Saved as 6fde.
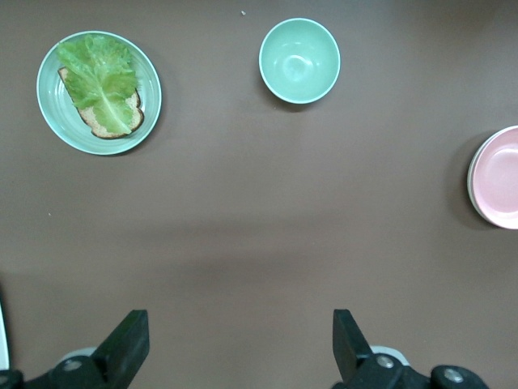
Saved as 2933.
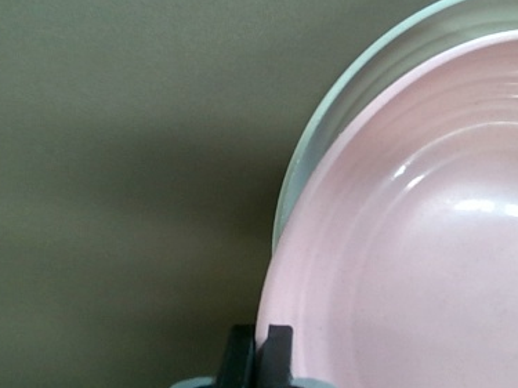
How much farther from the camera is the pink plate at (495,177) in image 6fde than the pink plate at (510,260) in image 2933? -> 43 cm
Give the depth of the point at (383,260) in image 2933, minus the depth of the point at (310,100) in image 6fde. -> -35 cm
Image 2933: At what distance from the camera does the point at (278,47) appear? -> 20 cm
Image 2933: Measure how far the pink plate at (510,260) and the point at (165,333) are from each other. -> 14 cm
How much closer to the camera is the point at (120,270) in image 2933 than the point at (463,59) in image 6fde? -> 37 cm
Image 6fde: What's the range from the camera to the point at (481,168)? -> 61 cm
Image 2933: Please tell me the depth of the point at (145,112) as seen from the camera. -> 20 cm
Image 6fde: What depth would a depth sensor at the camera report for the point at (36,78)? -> 53 cm
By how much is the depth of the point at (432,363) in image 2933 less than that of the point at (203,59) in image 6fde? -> 37 cm
